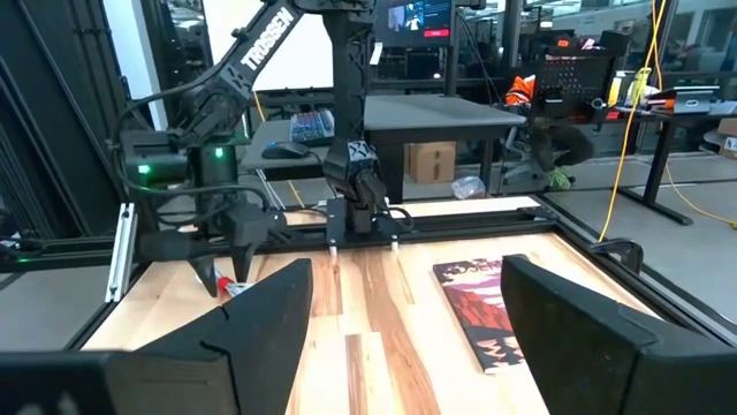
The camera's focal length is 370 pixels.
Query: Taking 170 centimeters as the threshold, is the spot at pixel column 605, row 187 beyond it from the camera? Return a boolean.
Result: True
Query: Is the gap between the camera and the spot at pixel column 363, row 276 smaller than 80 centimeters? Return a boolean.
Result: True
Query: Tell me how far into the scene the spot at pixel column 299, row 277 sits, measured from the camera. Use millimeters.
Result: About 91 millimeters.
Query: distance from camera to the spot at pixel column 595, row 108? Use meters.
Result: About 2.174 meters.
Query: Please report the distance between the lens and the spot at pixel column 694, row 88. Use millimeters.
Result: About 2327 millimeters.
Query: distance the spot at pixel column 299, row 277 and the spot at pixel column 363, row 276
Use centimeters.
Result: About 48.7 centimeters.
